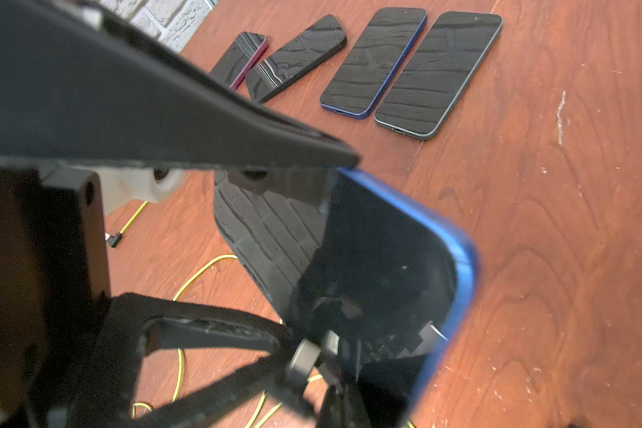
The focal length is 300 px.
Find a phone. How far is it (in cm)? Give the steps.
Position in the image: (363, 77)
Endpoints: (339, 113), (408, 8)
Size in pixels = sqrt((408 - 339)^2 + (113 - 8)^2) = 126 px
Actual size ≈ 14.9 cm
Depth = focal length * actual size / size in pixels = 300 * 14.9 / 126 = 35.5 cm
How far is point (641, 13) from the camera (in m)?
0.25
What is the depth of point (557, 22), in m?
0.28
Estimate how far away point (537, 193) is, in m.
0.23
